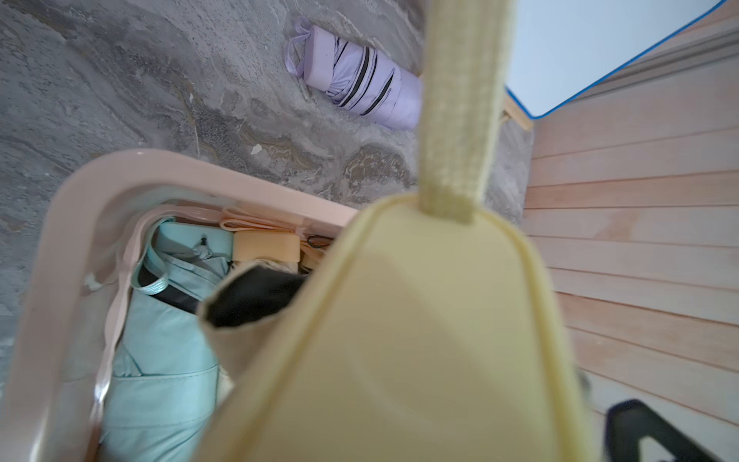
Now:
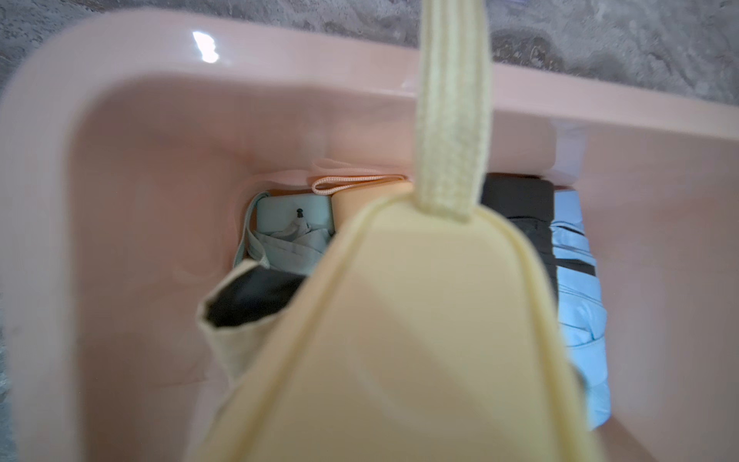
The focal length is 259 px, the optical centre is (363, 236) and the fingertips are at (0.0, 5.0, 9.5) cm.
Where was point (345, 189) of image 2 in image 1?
[247, 230]
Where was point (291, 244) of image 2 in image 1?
[192, 266]
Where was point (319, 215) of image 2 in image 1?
[221, 245]
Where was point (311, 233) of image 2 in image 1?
[211, 259]
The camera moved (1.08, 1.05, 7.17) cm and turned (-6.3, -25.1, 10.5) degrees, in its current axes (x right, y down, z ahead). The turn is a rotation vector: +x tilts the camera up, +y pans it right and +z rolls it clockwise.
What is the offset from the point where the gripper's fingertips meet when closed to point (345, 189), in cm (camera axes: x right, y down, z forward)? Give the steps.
In image 1: (247, 230)
Lens distortion: small, but non-square pixels can throw off triangulation
Depth: about 15.2 cm
Right of the camera: about -1.0 cm
Down from the camera: about -2.6 cm
Offset = (right, down, depth) - fingertips = (-1.0, -2.6, 15.2) - (0.0, 5.0, 9.5) = (-1.0, -7.6, 5.7) cm
Would the fingertips close on that exact spot? no
